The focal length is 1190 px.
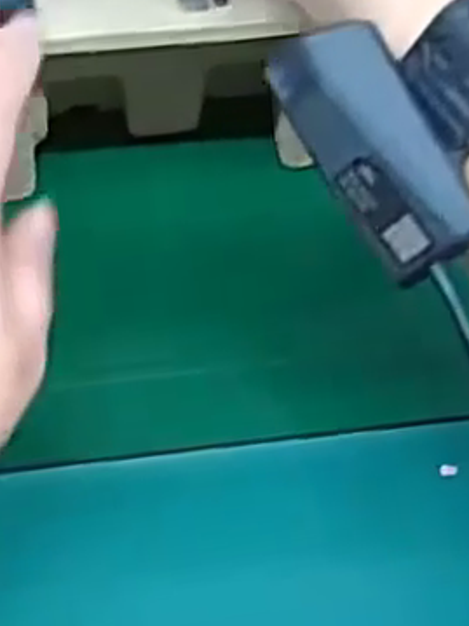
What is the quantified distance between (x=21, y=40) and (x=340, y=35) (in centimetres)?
9.2

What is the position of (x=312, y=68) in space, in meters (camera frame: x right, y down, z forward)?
(0.021, -0.065, 0.329)

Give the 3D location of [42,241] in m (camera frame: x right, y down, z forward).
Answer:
(-0.056, -0.020, 0.356)

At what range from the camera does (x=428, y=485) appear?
46.1 cm

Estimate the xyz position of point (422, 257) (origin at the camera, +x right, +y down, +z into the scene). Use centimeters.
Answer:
(5.2, -1.5, 33.1)

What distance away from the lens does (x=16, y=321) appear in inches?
12.66

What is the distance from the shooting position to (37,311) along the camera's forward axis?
0.33m

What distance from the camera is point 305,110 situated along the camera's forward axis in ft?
1.09

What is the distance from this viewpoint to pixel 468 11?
349mm

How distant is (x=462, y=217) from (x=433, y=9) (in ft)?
0.22

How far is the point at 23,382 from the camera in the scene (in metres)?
0.32

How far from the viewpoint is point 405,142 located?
32.6 cm

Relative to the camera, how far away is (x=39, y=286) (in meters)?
0.34

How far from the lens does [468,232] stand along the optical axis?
327 mm
